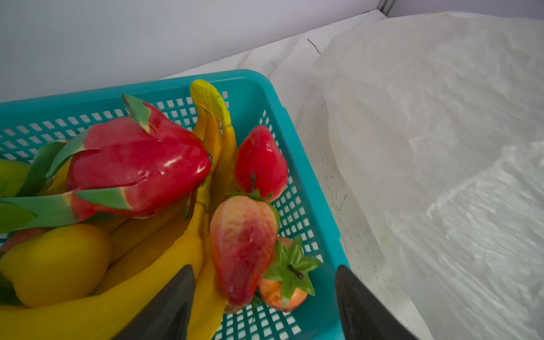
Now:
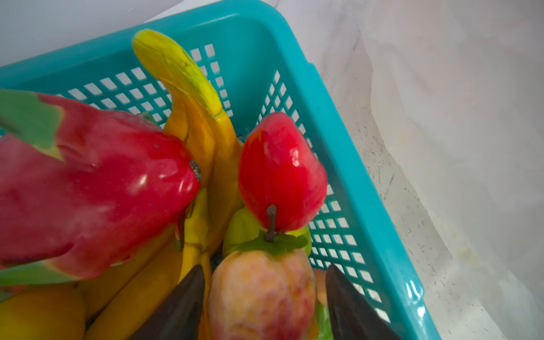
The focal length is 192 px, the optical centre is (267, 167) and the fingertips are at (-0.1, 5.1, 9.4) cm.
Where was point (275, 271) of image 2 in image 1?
[252, 202]
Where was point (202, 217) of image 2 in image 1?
[208, 190]
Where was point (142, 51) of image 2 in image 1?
[195, 88]
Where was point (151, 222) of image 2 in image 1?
[179, 182]
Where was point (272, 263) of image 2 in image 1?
[251, 199]
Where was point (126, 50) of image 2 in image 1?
[177, 88]
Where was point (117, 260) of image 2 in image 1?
[153, 203]
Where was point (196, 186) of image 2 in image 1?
[208, 167]
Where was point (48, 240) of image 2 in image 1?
[126, 176]
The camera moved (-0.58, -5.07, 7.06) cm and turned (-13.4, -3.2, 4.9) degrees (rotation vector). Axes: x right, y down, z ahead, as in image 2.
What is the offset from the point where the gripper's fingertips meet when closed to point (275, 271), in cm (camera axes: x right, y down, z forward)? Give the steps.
In image 1: (252, 202)
Lens distortion: small
Corrected for the turn = (252, 202) rotated by (13.4, 3.2, -4.9) degrees = (264, 157)
Shift in y = 157 - 271 = -114 px
Pixels from centre = 157 - 167 = -10 px
Depth = (focal length · move down - pixels from centre · move ahead) / shift = (192 · (-5.07) - (-10) · 7.06) / (-114) = (-973.44 - (-70.6)) / (-114) = -902.84 / (-114) = 7.9 cm
Right of the camera ≈ 0.4 cm
Down from the camera ≈ 4.0 cm
Offset = (right, down, depth) - fingertips = (0.4, 4.0, 7.9) - (-0.1, 5.1, 9.4) = (0.5, -1.1, -1.5) cm
Would closing now pinch that exact spot? maybe
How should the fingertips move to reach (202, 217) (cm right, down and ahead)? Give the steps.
In image 1: (208, 190)
Lens distortion: small
Corrected for the turn = (208, 190) rotated by (13.4, 3.2, -4.9) degrees = (220, 149)
Shift in y = 149 - 217 = -68 px
Pixels from centre = 149 - 167 = -18 px
Depth = (focal length · move down - pixels from centre · move ahead) / shift = (192 · (-5.07) - (-18) · 7.06) / (-68) = (-973.44 - (-127.08)) / (-68) = -846.36 / (-68) = 12.4 cm
Right of the camera ≈ -4.2 cm
Down from the camera ≈ 3.0 cm
Offset = (right, down, depth) - fingertips = (-4.2, 3.0, 12.4) - (-0.1, 5.1, 9.4) = (-4.1, -2.1, 3.0) cm
Would closing now pinch that exact spot? no
